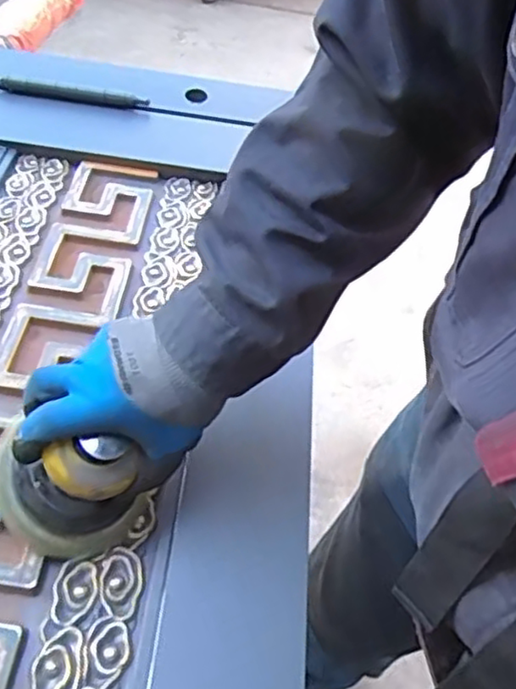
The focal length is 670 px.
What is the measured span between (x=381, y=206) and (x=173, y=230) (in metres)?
0.311

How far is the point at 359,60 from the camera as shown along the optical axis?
388 millimetres

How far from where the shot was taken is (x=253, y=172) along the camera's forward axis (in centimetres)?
43.9

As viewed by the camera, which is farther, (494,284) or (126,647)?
(126,647)

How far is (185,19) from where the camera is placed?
8.118 ft

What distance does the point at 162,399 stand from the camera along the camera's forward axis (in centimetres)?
44.1

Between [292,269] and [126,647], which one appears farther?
[126,647]

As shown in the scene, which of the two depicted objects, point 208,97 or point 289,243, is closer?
point 289,243

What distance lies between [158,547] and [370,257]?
10.46 inches

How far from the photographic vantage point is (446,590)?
1.366 ft

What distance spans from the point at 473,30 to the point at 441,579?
0.306 metres

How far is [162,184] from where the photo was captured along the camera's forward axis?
74.5 centimetres

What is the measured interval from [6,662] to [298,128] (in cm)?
39.1

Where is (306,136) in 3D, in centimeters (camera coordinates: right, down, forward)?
(3.1, -13.3, 41.6)

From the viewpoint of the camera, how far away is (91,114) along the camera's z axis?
0.811m

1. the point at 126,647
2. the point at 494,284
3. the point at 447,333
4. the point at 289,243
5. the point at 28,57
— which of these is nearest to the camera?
the point at 494,284

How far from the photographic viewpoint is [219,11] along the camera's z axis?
8.322ft

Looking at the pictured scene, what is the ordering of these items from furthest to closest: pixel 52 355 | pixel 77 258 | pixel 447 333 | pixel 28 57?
pixel 28 57 → pixel 77 258 → pixel 52 355 → pixel 447 333

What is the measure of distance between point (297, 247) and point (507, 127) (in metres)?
0.178

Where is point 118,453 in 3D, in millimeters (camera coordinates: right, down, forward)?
(-93, 70, 453)

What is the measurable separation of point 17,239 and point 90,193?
3.82 inches

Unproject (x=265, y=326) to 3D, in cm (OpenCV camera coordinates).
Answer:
(0.5, -1.3, 43.7)

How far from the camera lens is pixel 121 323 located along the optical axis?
477mm
